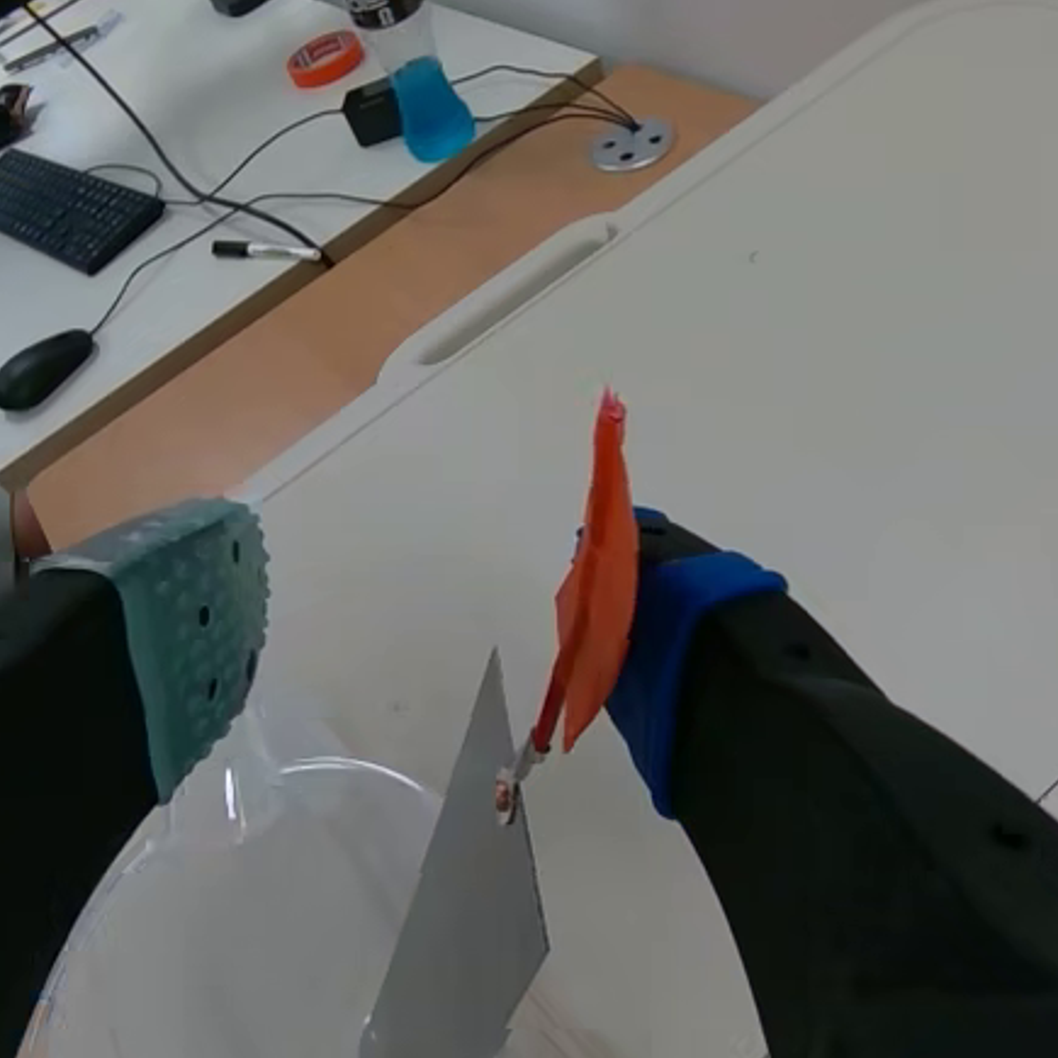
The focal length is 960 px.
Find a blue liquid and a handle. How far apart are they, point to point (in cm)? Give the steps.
Blue liquid: pixel (439, 122), depth ≈ 88.7 cm
Handle: pixel (575, 244), depth ≈ 41.8 cm
Difference in the image plane ≈ 26.6 cm
Depth difference = 88.7 − 41.8 = 46.9 cm
Total distance = √(difference in the image plane² + depth difference²) = √(26.6² + 46.9²) = 53.9 cm
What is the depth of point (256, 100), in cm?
110.6
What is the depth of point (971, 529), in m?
0.27
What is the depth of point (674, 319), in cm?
36.0
